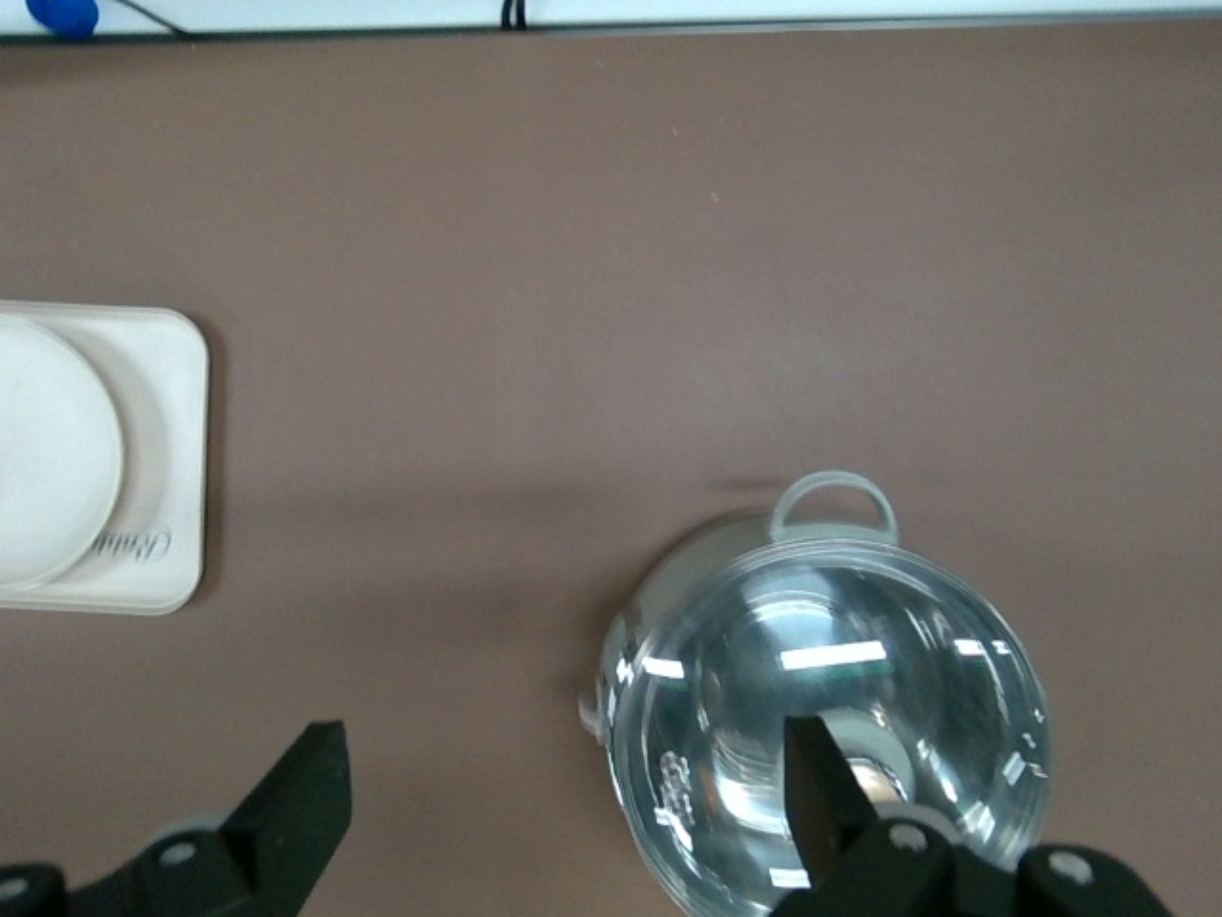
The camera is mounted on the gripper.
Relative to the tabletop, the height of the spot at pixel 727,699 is 6 centimetres.
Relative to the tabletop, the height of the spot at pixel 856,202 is 0 centimetres.
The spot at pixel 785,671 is 5 centimetres above the tabletop.
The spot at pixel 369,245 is 0 centimetres above the tabletop.
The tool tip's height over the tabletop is 37 centimetres.
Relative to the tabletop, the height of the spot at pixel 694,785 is 9 centimetres.
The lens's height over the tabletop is 53 centimetres.
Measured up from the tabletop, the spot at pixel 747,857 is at 9 centimetres.
